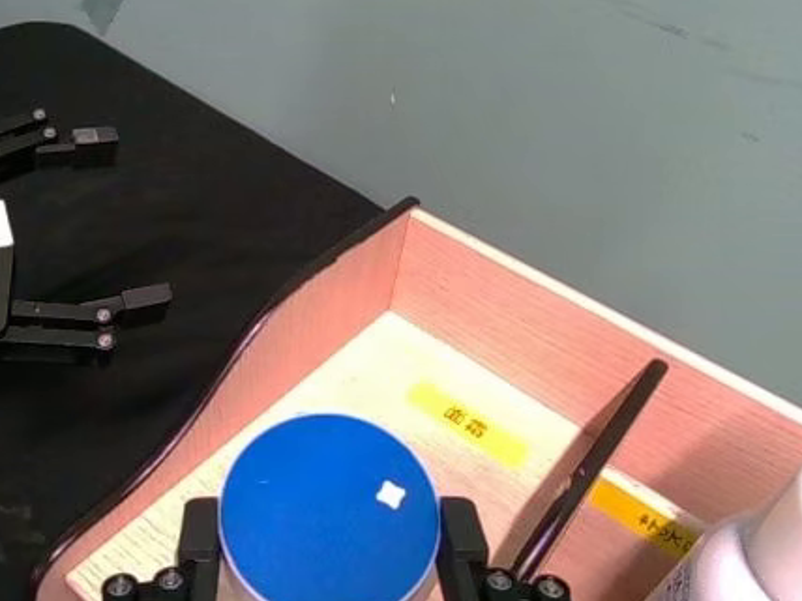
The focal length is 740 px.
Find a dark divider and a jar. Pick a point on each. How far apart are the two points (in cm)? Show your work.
Dark divider: at (581, 470), depth ≈ 21.2 cm
Jar: at (326, 540), depth ≈ 15.6 cm
Gap in the image plane ≈ 7.6 cm
Depth gap = 21.2 - 15.6 = 5.6 cm
Straight-line distance = sqrt(gap in the image plane^2 + depth gap^2) = sqrt(7.6^2 + 5.6^2) = 9.4 cm
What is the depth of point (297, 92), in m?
0.555
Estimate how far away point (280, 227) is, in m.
0.510
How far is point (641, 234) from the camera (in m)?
0.409
